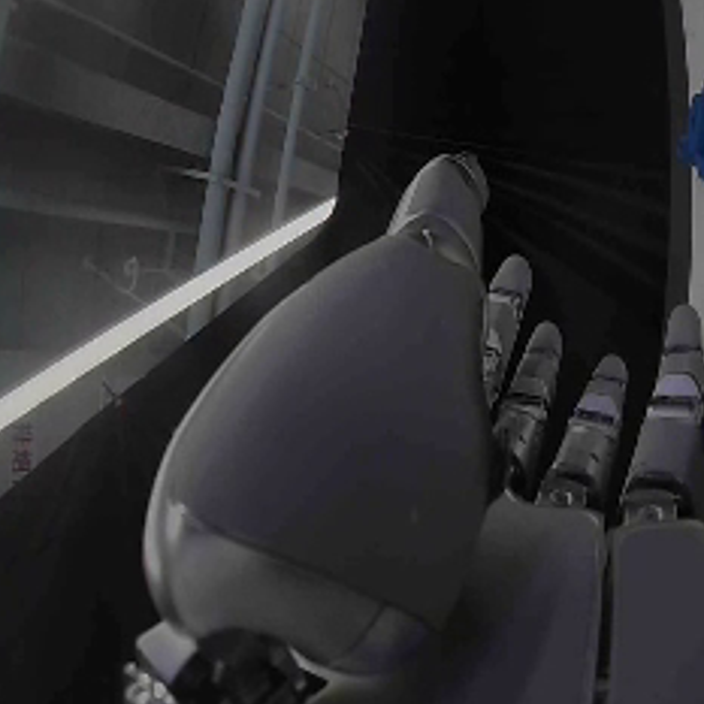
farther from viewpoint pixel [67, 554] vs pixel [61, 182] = pixel [61, 182]
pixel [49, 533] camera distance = 74 centimeters
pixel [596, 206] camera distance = 98 centimeters
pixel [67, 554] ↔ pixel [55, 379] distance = 88 centimeters
